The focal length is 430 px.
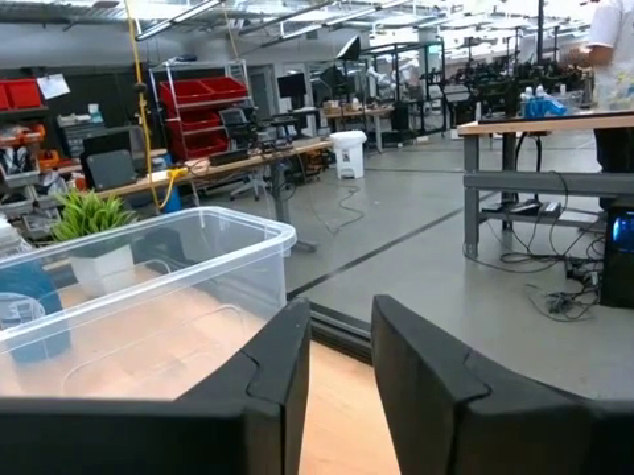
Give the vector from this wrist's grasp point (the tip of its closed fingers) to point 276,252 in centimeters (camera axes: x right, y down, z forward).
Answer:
(-3.4, -0.8, 19.8)

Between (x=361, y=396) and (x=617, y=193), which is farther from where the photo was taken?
(x=617, y=193)

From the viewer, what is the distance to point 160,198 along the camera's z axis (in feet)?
7.41

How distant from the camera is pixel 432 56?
5.16 metres

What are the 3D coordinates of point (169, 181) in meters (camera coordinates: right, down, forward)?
(-0.778, -0.295, 2.196)

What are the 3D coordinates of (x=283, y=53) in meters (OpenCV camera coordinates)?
(-0.415, -2.228, 5.116)

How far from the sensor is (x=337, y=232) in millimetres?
3367

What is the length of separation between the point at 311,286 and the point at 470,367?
247.9 centimetres

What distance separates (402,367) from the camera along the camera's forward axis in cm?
8.1

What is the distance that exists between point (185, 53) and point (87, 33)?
102.9cm

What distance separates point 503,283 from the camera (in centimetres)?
236.2

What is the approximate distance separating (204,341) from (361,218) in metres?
3.42

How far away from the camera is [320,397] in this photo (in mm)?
362

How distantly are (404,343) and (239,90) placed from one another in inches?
199.51

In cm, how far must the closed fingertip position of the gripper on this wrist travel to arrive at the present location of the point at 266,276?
21.0

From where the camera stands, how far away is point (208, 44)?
492.6cm

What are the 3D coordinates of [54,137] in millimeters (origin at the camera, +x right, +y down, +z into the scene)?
(-1282, -487, 1995)

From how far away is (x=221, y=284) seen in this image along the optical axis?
11.49 inches

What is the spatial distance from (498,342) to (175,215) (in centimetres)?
177.0

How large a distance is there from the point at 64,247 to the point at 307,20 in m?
5.42

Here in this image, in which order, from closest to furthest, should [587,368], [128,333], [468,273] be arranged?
[128,333] < [587,368] < [468,273]

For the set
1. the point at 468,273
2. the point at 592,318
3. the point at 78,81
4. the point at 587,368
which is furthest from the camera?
the point at 78,81

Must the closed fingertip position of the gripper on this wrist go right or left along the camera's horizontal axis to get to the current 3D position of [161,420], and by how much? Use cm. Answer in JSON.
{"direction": "left", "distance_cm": 1.7}

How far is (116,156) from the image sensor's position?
6.944 ft

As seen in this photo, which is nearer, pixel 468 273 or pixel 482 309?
pixel 482 309

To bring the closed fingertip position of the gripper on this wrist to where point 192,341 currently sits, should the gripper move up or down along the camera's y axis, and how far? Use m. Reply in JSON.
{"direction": "down", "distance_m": 0.053}

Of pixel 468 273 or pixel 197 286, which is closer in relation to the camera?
pixel 197 286
